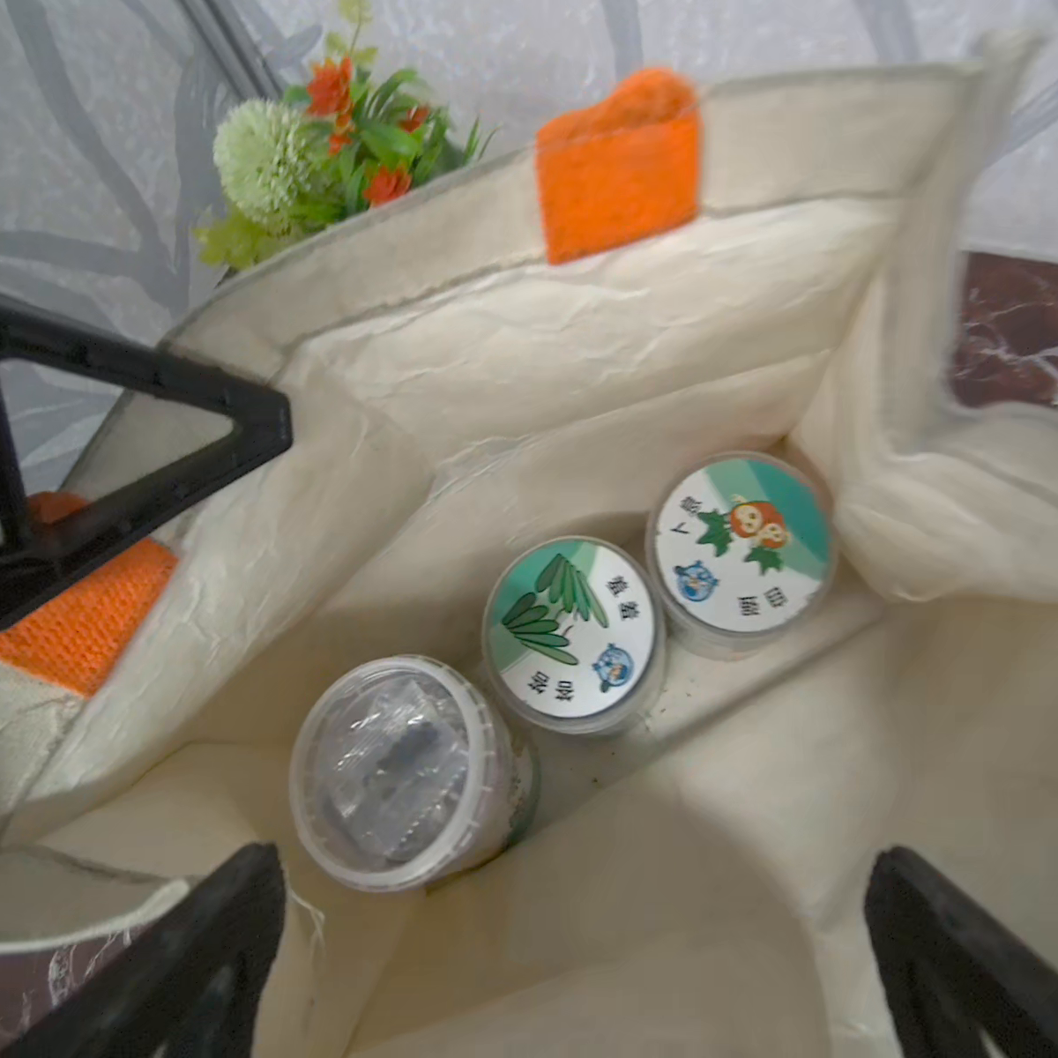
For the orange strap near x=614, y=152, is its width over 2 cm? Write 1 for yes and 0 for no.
1
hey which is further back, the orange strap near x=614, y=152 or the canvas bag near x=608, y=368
canvas bag
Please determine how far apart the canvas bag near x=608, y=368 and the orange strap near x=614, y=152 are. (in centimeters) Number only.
7.4
